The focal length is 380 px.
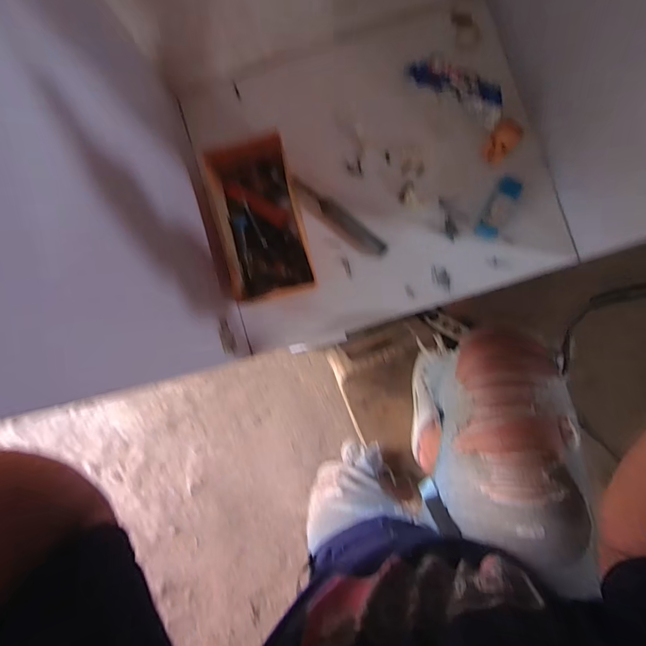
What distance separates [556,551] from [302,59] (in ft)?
2.557

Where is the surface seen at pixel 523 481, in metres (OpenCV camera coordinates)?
(0.233, 0.184, 0.452)

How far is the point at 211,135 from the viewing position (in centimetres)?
66.9

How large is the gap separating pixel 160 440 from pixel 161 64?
1355mm

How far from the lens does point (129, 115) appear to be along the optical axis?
44.9 centimetres

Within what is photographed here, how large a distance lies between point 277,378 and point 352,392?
1.941 feet

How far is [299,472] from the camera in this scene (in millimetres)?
1476

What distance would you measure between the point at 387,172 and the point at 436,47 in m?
0.214

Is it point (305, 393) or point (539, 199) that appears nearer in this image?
point (539, 199)

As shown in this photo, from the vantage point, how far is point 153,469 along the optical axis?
153.6cm

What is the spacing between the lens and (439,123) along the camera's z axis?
2.029 feet

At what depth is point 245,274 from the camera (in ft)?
2.010

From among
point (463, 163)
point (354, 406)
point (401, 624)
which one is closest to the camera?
point (401, 624)

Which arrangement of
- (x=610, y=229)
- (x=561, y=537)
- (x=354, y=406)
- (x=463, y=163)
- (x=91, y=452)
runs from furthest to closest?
1. (x=91, y=452)
2. (x=354, y=406)
3. (x=463, y=163)
4. (x=610, y=229)
5. (x=561, y=537)

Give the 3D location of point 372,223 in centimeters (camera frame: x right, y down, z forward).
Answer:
(8.1, -16.2, 61.9)

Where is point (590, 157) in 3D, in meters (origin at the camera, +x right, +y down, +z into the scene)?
(0.394, -0.243, 0.552)

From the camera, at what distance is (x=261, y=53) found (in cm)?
62.0

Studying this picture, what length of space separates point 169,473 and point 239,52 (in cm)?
146.0

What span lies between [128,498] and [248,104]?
149.4 centimetres

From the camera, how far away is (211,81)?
62.9 cm

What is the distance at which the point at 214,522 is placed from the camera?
1554mm

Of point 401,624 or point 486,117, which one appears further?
point 486,117

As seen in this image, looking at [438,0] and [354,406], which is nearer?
[438,0]
